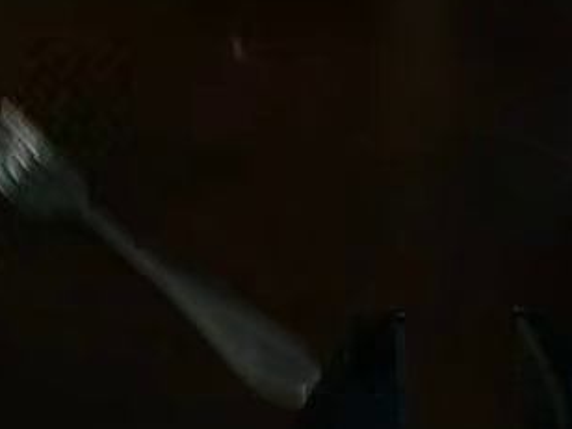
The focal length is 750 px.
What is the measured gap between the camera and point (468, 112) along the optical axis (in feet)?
0.986

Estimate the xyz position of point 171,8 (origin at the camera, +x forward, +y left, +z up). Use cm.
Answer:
(38.1, 5.5, 10.1)

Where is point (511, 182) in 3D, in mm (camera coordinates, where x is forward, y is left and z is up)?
(269, -83, 11)

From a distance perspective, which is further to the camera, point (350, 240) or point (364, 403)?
point (350, 240)

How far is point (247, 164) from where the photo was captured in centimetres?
29.0

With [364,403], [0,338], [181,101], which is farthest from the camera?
[181,101]

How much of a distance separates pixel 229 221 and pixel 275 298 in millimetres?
40

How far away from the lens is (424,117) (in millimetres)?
300

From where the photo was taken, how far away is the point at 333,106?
31.1cm

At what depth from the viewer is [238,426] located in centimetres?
20.9

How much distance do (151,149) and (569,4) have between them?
210 mm

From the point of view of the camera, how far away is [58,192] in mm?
277

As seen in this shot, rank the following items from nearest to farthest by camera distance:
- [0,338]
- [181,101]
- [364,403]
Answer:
[364,403]
[0,338]
[181,101]

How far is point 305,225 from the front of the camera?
0.264 meters

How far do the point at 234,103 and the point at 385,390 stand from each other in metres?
0.247

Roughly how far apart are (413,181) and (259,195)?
0.186 feet

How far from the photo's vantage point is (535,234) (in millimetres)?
249

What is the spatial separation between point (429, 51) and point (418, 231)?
113 mm

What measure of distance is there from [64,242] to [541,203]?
16.7cm

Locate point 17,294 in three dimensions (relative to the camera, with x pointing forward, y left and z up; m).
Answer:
(0.255, 0.086, -0.026)

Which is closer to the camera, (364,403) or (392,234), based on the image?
(364,403)

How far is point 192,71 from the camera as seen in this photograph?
1.111 feet
